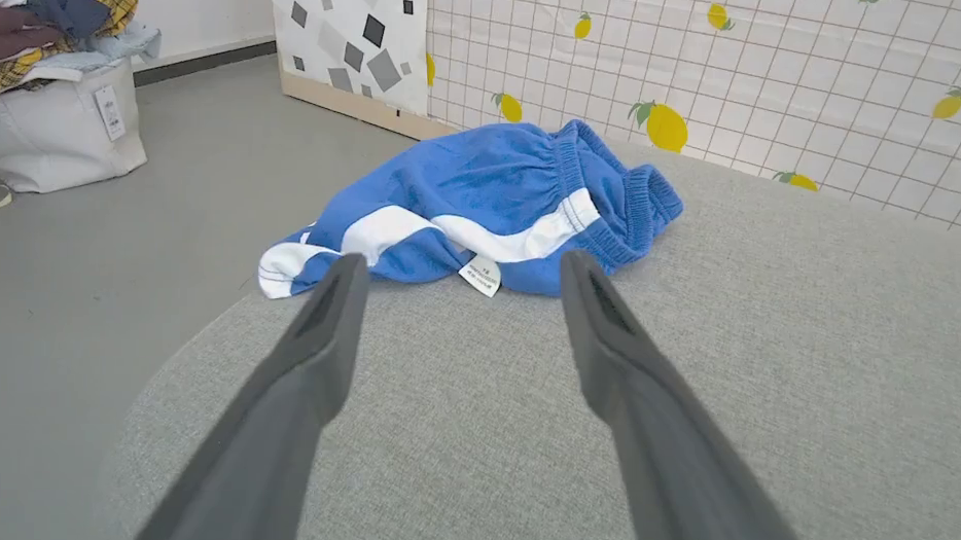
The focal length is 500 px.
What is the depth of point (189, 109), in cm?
146.1
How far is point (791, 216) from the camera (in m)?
0.391
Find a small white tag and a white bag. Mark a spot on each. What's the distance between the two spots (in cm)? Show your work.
Small white tag: at (104, 95), depth: about 102.5 cm
White bag: at (36, 136), depth: about 98.3 cm
Gap in the image plane: about 14.5 cm
Depth gap = 102.5 - 98.3 = 4.2 cm
Straight-line distance = sqrt(gap in the image plane^2 + depth gap^2) = sqrt(14.5^2 + 4.2^2) = 15.1 cm
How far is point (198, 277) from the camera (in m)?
0.880
